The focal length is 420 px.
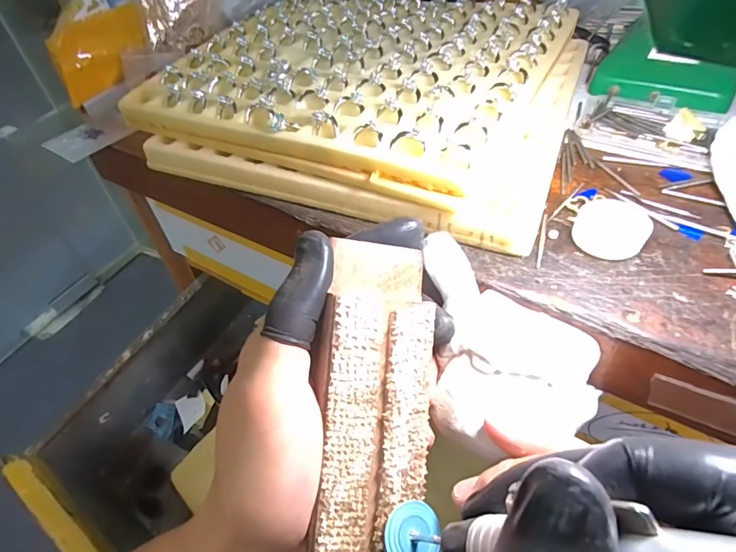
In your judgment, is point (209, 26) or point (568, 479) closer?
point (568, 479)

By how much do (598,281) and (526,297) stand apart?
3.6 centimetres

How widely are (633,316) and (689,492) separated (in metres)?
0.112

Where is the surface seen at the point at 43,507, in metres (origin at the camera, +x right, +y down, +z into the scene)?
(-0.258, 0.184, 0.319)

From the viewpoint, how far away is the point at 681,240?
215 mm

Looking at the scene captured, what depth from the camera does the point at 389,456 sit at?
0.551 ft

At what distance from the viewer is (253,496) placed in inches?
5.62

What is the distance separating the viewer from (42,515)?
0.315 metres

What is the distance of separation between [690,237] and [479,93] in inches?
5.45

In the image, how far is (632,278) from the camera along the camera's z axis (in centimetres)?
20.0

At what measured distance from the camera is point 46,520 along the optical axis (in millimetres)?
314

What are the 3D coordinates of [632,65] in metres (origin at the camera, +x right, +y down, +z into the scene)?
(0.194, -0.154, 0.319)

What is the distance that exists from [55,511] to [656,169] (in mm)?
490

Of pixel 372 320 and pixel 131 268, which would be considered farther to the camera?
pixel 131 268

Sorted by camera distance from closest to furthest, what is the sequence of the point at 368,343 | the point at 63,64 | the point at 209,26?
1. the point at 368,343
2. the point at 63,64
3. the point at 209,26

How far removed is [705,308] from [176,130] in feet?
1.027

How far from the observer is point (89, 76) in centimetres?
33.7

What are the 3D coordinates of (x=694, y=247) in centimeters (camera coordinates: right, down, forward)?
(16.1, -1.4, 21.1)

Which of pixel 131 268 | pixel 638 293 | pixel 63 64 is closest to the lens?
pixel 638 293

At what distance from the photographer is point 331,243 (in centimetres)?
18.0

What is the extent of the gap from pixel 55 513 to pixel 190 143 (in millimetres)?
307

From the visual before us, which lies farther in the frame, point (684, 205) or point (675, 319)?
point (684, 205)

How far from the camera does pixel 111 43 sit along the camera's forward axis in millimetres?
342
